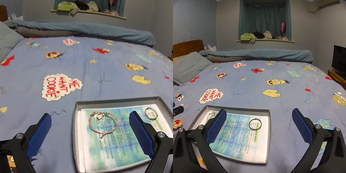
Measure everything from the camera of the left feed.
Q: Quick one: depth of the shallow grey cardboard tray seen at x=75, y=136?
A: 223 mm, roughly.
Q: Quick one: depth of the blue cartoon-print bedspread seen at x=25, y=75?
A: 413 mm, roughly.
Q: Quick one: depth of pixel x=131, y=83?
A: 433 mm, roughly.
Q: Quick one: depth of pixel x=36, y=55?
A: 585 mm, roughly.
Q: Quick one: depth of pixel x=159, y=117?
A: 277 mm, roughly.
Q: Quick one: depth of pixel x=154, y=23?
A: 1712 mm, roughly.
